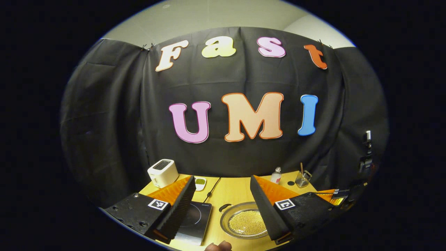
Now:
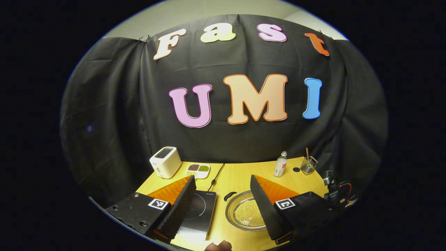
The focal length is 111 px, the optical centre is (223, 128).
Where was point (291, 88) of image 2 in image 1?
[287, 105]
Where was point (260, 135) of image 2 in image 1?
[256, 151]
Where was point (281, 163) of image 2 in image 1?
[275, 178]
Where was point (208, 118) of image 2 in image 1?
[206, 134]
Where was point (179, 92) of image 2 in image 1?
[179, 107]
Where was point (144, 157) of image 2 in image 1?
[142, 168]
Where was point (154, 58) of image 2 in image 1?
[156, 69]
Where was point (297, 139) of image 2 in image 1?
[291, 155]
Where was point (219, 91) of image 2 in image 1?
[217, 109]
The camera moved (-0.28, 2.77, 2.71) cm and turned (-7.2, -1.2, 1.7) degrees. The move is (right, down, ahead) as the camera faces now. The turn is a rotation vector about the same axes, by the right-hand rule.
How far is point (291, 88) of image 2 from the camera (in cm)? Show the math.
Match in image 1: (287, 105)
Lens distortion: too large to triangulate
Depth ≈ 50.3 cm
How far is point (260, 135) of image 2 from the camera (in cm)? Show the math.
Match in image 1: (256, 151)
Lens distortion: too large to triangulate
Depth ≈ 64.1 cm
